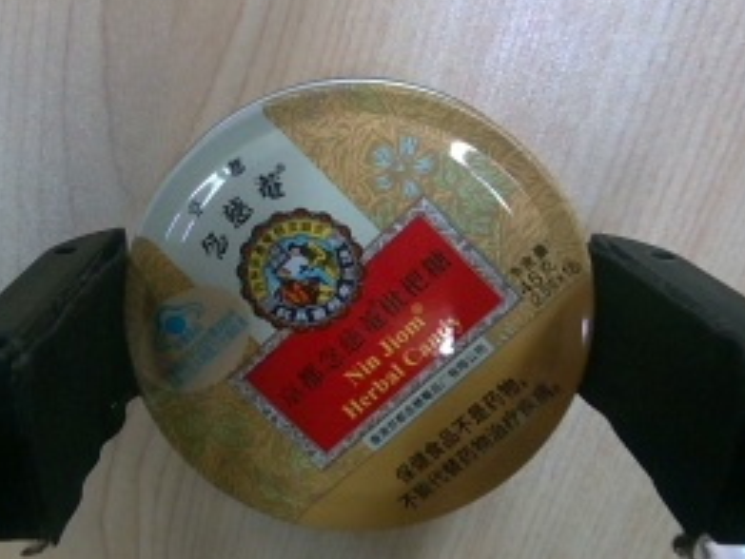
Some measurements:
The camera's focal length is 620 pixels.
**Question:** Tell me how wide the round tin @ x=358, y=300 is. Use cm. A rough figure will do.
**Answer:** 6 cm

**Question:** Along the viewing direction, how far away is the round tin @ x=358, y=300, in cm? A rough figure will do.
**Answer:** 8 cm

